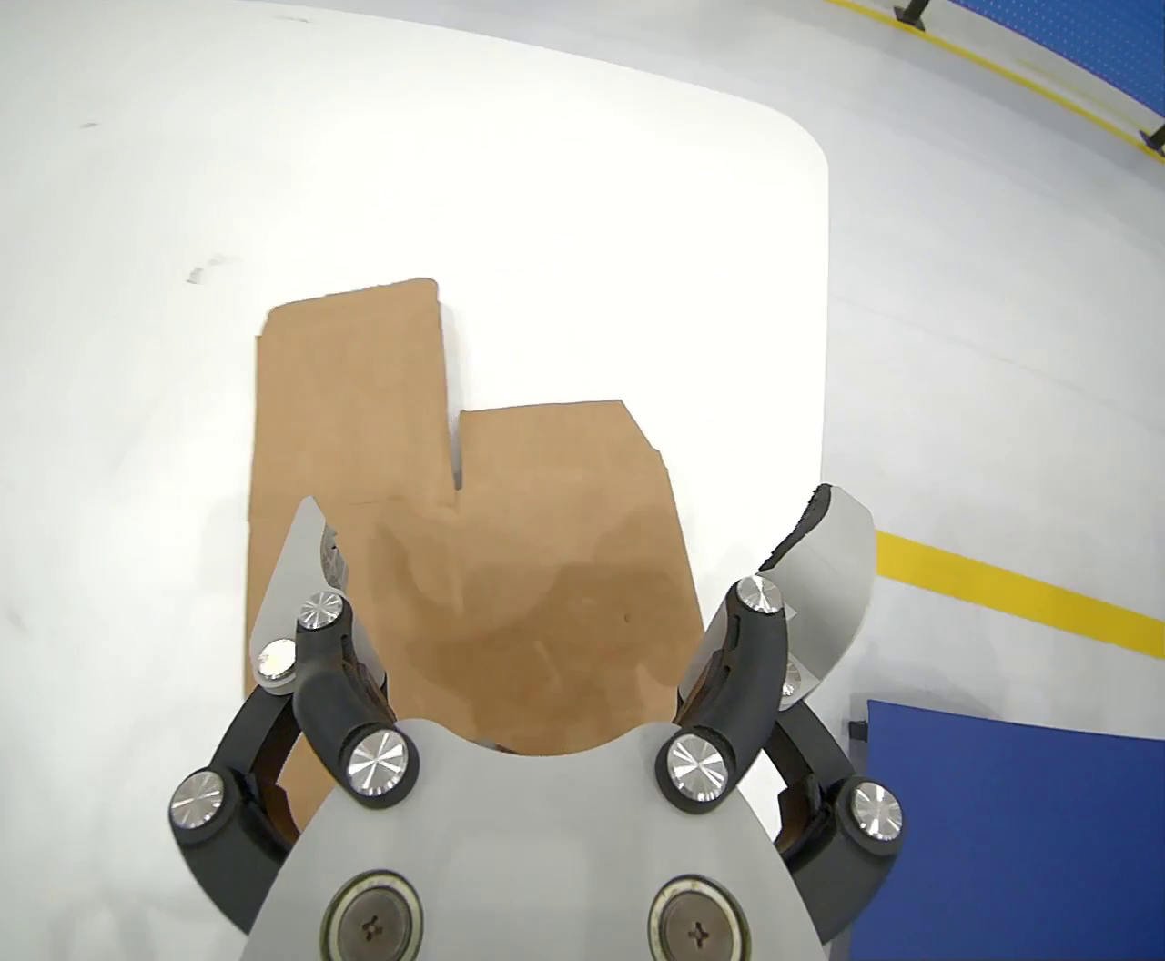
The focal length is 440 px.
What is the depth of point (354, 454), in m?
0.18
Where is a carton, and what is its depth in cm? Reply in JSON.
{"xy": [472, 510], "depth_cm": 17.5}
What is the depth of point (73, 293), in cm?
19.5
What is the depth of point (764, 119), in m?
0.27
